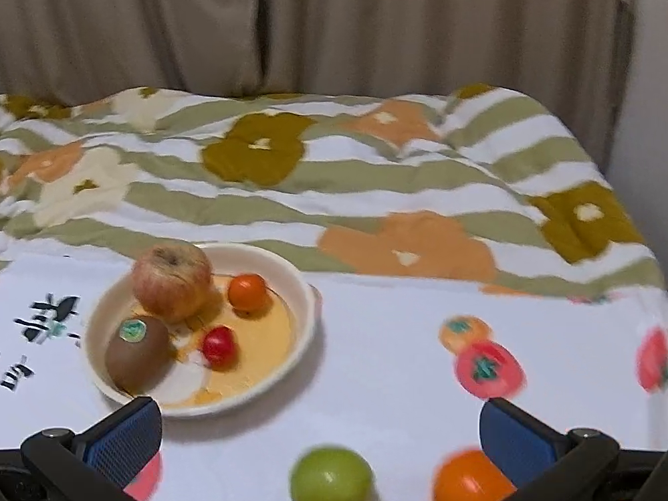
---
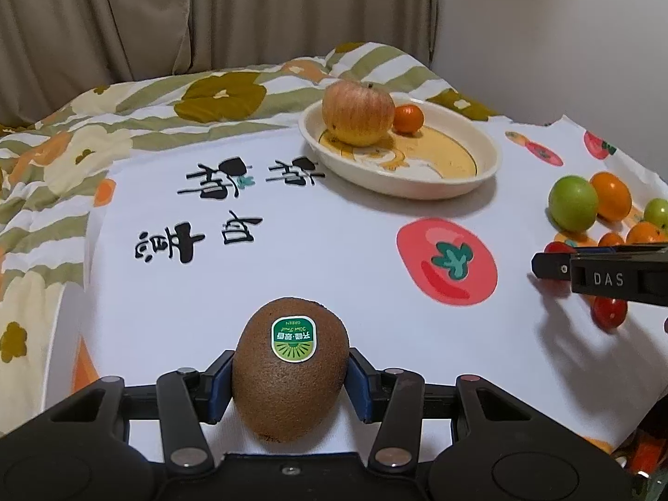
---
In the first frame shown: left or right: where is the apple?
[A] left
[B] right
A

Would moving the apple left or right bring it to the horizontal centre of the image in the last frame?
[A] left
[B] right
A

